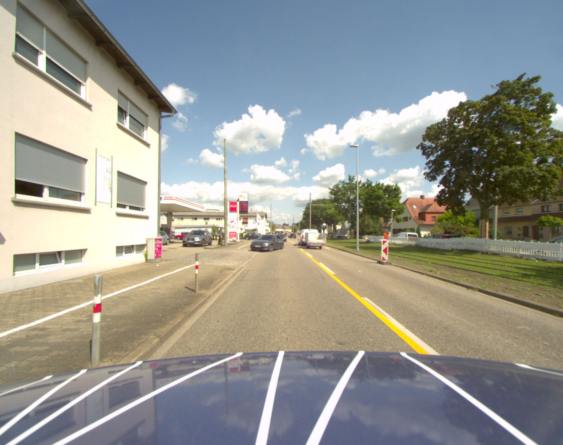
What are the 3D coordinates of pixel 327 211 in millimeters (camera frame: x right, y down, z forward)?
(13058, -3024, 67529)

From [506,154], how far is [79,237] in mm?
22636

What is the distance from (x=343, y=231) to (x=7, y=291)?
59773mm

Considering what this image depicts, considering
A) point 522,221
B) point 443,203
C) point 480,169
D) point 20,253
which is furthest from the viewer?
point 522,221

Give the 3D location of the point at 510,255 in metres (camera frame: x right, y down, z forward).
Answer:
(14.77, 2.17, 15.12)

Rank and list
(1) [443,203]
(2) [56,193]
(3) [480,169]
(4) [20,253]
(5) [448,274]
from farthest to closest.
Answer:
1. (1) [443,203]
2. (3) [480,169]
3. (5) [448,274]
4. (2) [56,193]
5. (4) [20,253]

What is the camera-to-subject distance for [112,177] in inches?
331

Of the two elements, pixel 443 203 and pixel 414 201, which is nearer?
pixel 443 203

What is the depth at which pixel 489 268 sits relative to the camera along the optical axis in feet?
36.4

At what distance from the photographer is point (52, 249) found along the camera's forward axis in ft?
20.2

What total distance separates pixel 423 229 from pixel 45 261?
57.2 metres

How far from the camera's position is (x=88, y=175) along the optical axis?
7.35 metres

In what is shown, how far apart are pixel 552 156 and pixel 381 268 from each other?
47.4ft

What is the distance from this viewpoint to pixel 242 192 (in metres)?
35.5

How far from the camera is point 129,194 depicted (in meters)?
9.46

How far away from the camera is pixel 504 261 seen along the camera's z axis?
13.8 meters

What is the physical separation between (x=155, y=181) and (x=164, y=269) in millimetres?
4308

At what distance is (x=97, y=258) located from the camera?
7.68 metres

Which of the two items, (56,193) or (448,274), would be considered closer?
(56,193)

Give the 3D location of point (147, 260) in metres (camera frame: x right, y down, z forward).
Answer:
(-5.83, 1.66, 10.23)

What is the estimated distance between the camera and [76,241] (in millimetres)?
6891

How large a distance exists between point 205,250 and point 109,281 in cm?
1264
